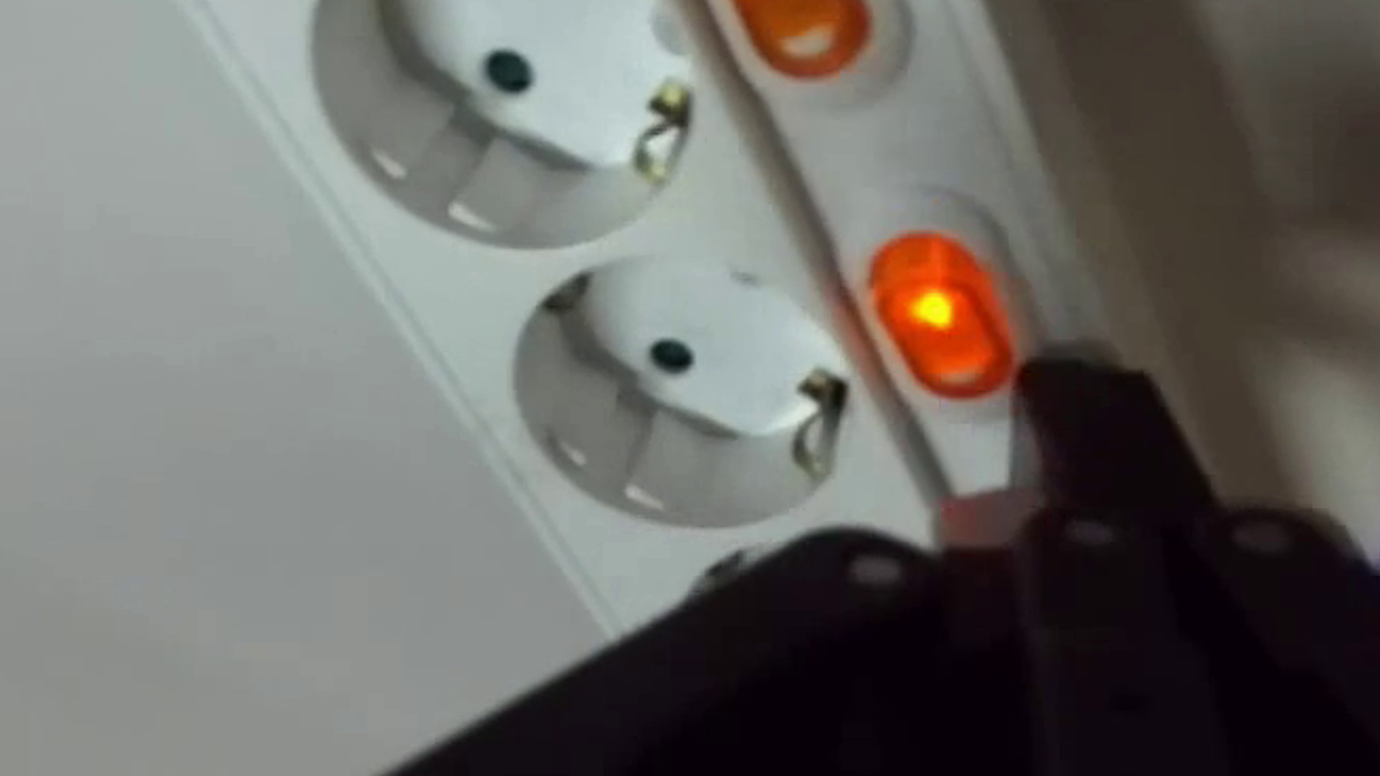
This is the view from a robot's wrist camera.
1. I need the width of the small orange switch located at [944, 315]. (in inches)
Roughly 0.5 in.
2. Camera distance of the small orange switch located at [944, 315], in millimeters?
Roughly 169 mm.
